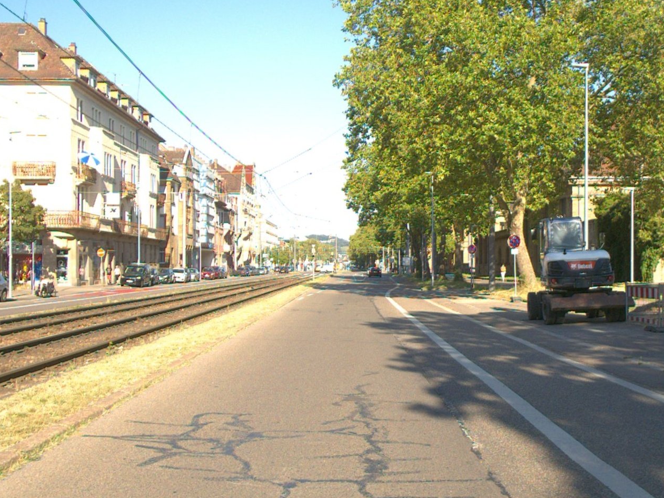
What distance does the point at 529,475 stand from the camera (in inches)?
252

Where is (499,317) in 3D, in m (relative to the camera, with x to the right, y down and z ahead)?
(5.36, 2.08, 26.99)

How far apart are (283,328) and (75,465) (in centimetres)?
1439

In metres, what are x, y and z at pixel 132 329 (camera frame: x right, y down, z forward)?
(-4.96, 1.91, 21.40)

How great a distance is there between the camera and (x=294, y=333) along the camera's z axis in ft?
63.2

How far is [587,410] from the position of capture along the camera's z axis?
940 centimetres

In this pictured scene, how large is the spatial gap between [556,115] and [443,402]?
26.2 metres

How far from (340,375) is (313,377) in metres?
0.42

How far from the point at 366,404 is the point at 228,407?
5.19 feet

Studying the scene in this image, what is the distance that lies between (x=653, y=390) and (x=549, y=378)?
59.1 inches

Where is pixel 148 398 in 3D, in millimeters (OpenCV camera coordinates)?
(-2084, 1625, 9726)

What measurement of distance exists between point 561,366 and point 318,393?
5391mm

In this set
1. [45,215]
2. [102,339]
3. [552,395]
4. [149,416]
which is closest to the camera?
[149,416]

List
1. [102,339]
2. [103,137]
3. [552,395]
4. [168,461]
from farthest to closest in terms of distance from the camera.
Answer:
[103,137], [102,339], [552,395], [168,461]

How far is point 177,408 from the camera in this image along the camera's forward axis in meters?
9.16

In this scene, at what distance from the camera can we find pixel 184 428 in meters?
8.04

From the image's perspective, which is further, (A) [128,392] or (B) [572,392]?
(B) [572,392]

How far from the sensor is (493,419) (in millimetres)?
8683

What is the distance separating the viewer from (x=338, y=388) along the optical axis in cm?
1079

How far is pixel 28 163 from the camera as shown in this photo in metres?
67.9

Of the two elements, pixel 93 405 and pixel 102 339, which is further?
pixel 102 339

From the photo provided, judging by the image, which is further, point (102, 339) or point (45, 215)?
point (45, 215)

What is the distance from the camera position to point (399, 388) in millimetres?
10796
